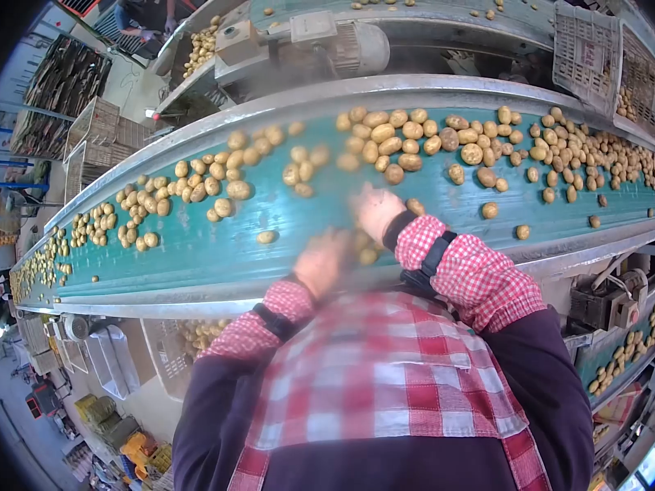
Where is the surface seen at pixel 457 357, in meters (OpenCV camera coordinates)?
(0.116, 0.101, 0.189)

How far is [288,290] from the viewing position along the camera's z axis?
0.41 metres

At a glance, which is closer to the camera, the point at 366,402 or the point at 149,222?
the point at 366,402

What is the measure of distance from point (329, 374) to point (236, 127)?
1.816 ft

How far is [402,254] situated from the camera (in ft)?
1.17

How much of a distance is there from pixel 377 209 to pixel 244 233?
1.091 ft

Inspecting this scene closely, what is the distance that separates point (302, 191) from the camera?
20.65 inches

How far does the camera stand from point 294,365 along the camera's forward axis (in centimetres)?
23.6

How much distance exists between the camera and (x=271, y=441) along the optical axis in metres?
0.16

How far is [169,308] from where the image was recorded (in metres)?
0.56

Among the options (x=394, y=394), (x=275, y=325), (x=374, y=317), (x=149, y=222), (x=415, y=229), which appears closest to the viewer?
(x=394, y=394)

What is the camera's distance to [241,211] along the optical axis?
578mm

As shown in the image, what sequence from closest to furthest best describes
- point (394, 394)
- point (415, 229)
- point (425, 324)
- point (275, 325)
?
point (394, 394)
point (425, 324)
point (415, 229)
point (275, 325)

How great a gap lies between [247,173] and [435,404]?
0.57 meters

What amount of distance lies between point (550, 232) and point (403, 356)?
590 millimetres

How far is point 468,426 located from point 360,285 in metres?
0.41

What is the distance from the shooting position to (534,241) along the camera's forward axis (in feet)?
1.56

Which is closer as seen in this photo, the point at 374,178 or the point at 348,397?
the point at 348,397

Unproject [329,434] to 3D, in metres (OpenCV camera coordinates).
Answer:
(0.000, 0.143, 0.152)

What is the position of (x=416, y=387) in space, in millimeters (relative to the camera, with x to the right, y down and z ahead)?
(71, 116, 172)

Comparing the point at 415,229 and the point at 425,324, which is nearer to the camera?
the point at 425,324

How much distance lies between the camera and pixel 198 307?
544 mm

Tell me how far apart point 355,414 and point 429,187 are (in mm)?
485
